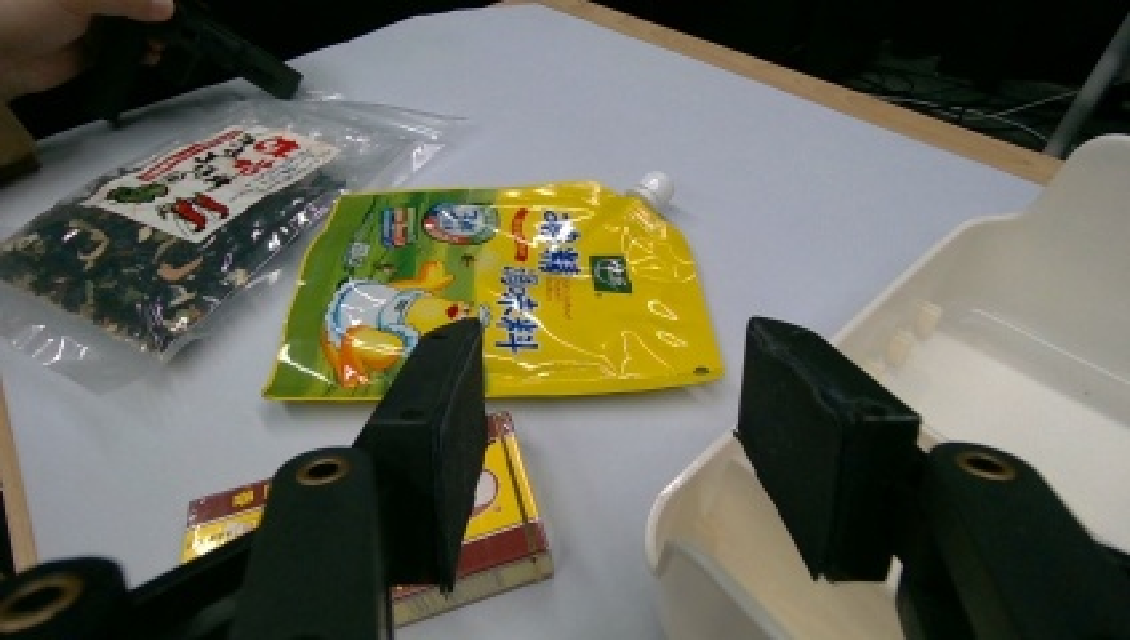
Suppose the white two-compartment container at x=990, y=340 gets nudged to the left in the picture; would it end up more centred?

Yes

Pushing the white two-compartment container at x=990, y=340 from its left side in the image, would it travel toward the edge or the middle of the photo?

The edge

